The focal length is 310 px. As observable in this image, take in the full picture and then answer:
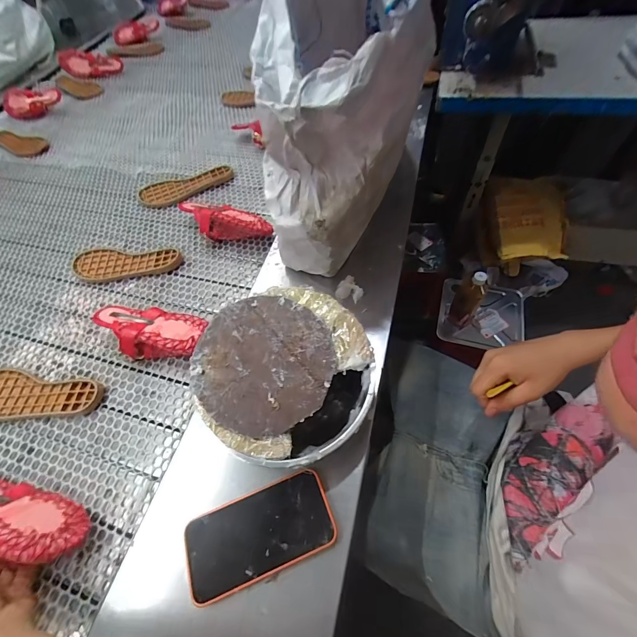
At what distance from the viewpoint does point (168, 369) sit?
504mm

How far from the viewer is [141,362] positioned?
0.510m

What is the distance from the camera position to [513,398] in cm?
37.6

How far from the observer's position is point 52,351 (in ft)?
1.745

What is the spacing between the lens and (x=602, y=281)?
49.93 inches

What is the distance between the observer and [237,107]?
89.0cm

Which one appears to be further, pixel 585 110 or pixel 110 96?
pixel 110 96

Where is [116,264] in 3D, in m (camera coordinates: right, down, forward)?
(-0.398, -0.106, 0.615)

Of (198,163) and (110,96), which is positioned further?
(110,96)

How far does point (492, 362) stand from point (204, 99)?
104.8cm

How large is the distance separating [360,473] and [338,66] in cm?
44.4

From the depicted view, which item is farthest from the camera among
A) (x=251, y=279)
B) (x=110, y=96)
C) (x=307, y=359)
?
(x=110, y=96)

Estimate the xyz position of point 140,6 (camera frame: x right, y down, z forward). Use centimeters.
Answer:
(-79.1, -138.8, 138.5)

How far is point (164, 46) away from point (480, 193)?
1225 millimetres

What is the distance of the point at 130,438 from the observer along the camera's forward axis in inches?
17.63

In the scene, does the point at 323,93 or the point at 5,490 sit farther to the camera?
the point at 5,490

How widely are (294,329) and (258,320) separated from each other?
5.3 cm

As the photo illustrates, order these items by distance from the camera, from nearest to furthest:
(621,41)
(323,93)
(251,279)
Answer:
(323,93)
(251,279)
(621,41)

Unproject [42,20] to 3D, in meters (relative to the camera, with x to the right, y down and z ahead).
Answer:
(-0.907, -0.979, 1.026)

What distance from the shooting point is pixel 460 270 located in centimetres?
126.7

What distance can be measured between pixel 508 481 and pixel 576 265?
49.54 inches

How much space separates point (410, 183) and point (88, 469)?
29.36 inches

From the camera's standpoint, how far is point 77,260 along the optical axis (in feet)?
2.047
